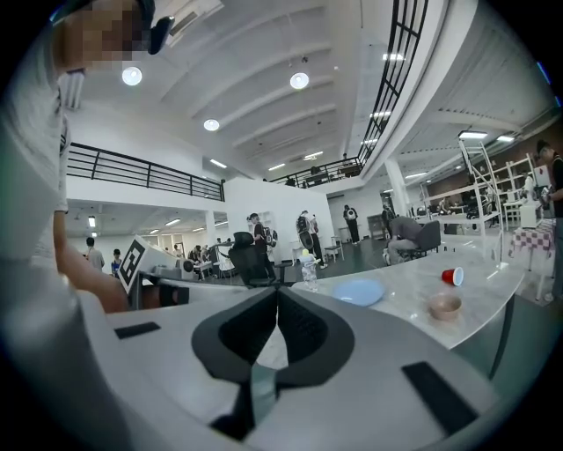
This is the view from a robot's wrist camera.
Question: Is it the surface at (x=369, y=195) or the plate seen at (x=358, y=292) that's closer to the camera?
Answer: the plate seen at (x=358, y=292)

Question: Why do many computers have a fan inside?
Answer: The fan moves air over hot parts such as the processor so they don't overheat.

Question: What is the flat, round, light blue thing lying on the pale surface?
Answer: It looks like a plate.

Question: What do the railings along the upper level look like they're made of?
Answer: Dark painted metal

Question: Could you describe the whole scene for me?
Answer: This is a wide fisheye view of a large, bright indoor workspace with white walls, a high ceiling and a railed upper level. A dark gripper is in front, with a pale table holding a few pieces of tableware beyond it. Several people are standing or sitting around the room among chairs and equipment.

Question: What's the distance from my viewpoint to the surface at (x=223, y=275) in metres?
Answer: 3.73 m

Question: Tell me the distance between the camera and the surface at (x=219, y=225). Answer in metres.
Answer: 6.28 m

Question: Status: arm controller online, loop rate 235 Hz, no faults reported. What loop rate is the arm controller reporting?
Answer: 235 Hz

